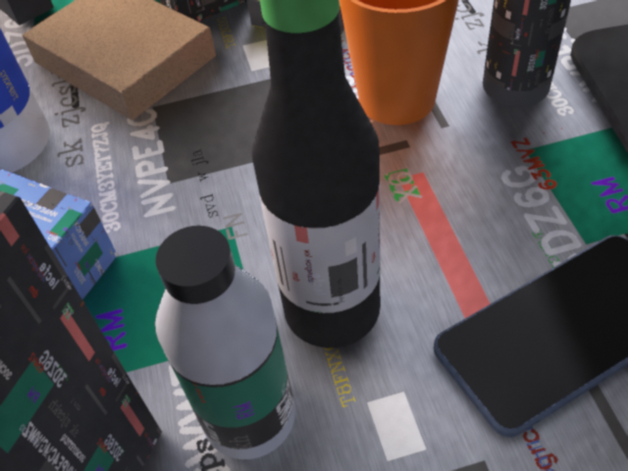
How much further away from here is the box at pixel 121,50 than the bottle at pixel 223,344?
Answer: 26.8 cm.
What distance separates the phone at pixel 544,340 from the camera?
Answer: 41.4 cm.
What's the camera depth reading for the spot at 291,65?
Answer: 28.4 cm.
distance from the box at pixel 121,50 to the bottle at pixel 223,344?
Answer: 34.8 cm.
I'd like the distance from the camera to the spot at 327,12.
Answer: 26.9 cm.
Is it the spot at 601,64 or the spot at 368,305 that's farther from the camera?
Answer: The spot at 601,64.
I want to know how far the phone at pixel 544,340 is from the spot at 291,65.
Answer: 22.9 cm.
